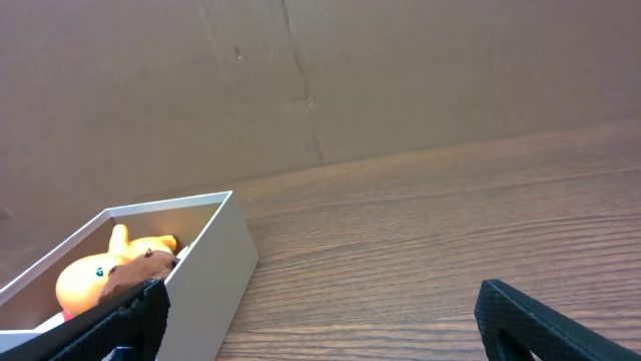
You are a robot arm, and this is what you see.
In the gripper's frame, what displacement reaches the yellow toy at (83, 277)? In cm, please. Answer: Left: 22.1 cm; down: 13.8 cm; forward: 16.3 cm.
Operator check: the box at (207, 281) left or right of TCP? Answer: Left.
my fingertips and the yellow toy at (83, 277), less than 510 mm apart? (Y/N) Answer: Y.
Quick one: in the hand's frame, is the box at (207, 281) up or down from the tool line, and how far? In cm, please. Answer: Down: 14.3 cm.
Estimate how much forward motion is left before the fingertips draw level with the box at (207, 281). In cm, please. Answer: 16.5 cm.
